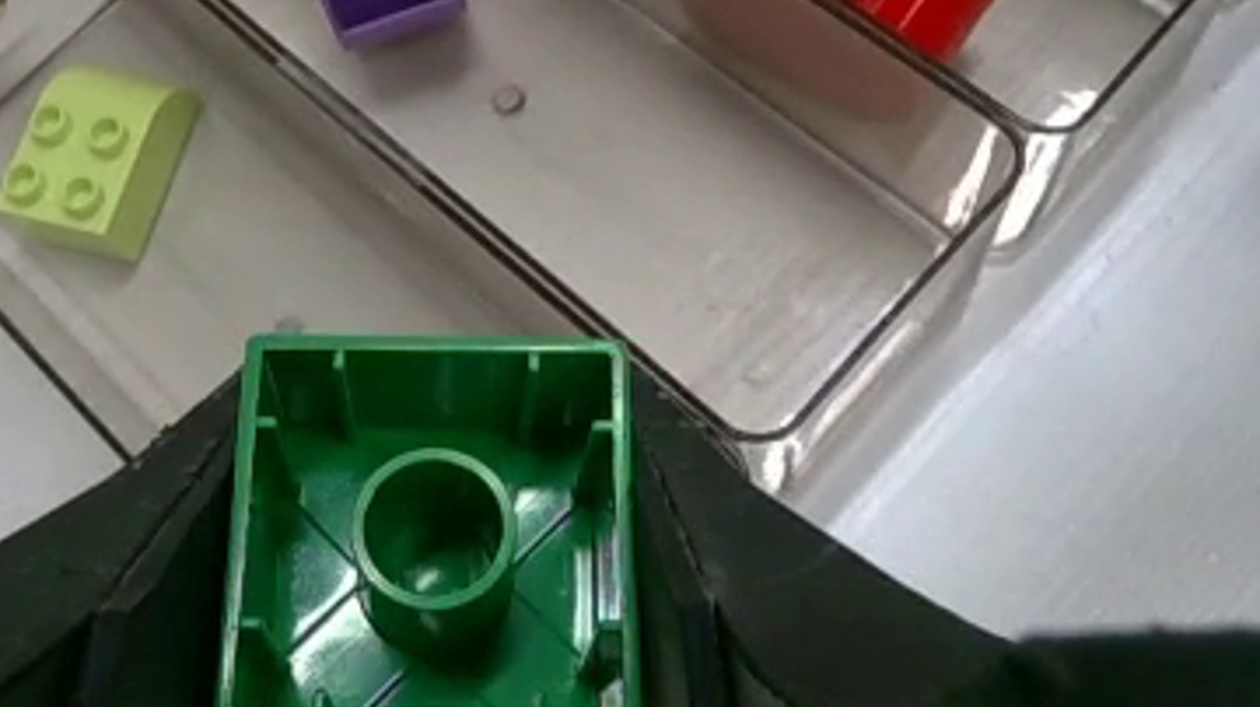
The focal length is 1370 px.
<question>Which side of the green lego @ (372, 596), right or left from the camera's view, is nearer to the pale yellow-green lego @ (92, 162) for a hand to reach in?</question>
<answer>left</answer>
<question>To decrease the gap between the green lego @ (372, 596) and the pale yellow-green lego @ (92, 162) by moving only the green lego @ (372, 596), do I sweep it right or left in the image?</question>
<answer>left</answer>
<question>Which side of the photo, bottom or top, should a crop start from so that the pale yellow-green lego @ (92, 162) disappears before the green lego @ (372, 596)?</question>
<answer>top</answer>
